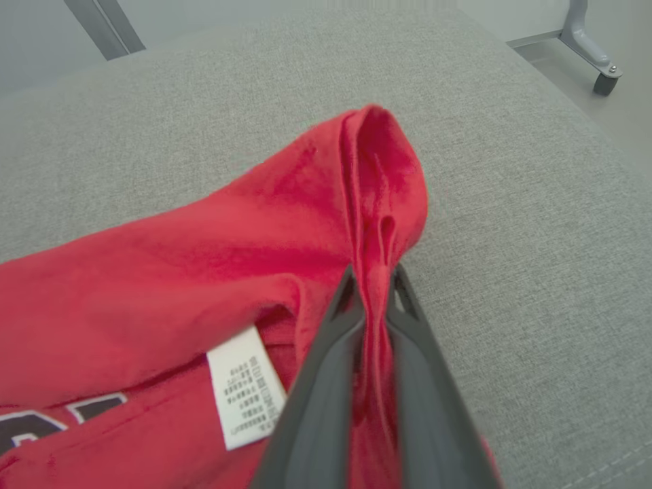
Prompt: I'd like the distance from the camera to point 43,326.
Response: 0.169 m

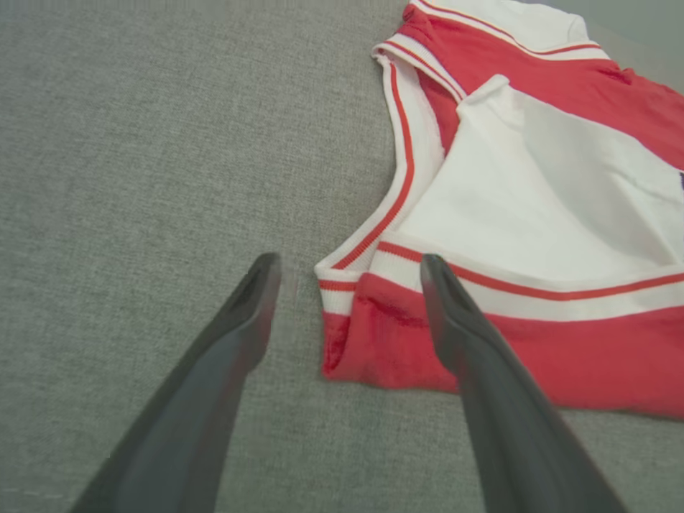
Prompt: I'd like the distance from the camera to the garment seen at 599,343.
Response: 0.144 m

